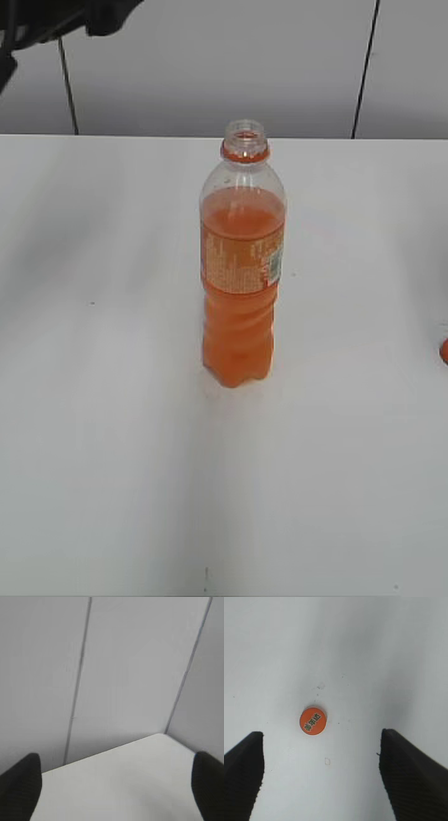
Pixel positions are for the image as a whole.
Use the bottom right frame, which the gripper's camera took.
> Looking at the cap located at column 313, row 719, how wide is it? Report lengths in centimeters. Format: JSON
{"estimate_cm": 2.7}
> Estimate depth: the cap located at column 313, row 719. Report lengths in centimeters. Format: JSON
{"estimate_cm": 23.9}
